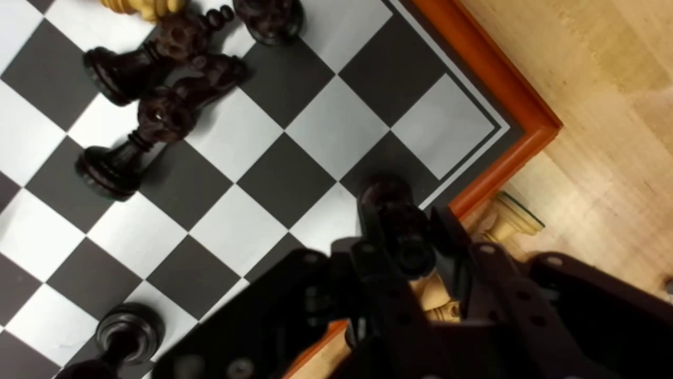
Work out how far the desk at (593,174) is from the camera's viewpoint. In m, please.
~0.237 m.
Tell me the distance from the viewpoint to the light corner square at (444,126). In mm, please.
~207 mm.
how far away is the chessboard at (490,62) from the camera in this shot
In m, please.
~0.202 m.
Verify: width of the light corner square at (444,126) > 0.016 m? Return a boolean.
True
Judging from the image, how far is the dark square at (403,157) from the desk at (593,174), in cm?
~12.5 cm.
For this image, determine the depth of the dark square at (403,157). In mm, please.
~211 mm.
